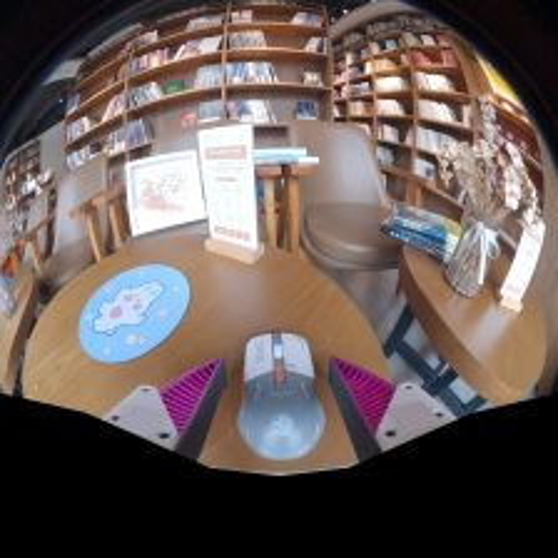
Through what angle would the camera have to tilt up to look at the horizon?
38 deg
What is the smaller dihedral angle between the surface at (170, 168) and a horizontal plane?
67 deg
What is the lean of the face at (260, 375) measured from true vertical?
70 deg
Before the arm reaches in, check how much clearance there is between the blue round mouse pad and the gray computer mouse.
11 centimeters
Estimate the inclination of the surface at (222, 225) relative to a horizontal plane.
89 deg
